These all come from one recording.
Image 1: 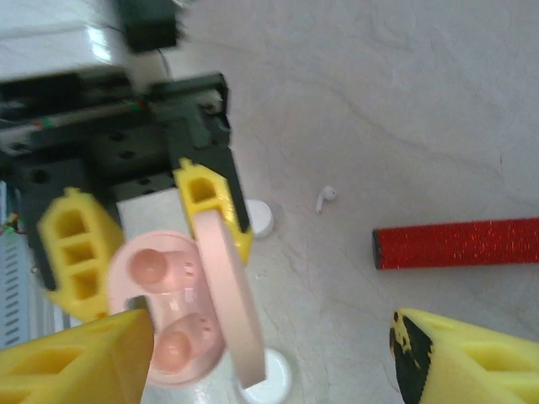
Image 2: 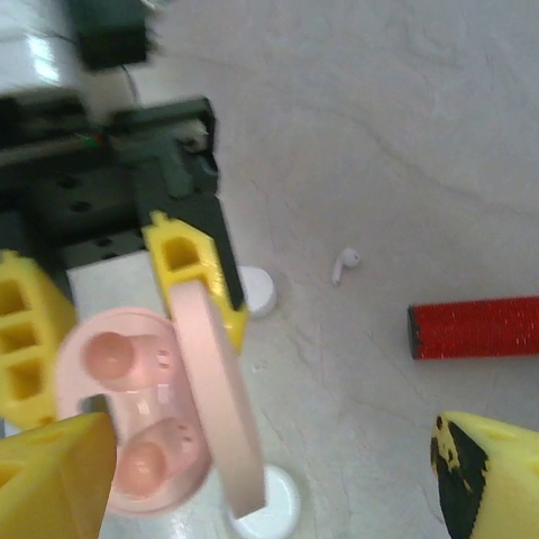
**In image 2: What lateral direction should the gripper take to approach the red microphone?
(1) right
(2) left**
1

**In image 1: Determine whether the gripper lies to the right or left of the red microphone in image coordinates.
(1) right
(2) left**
2

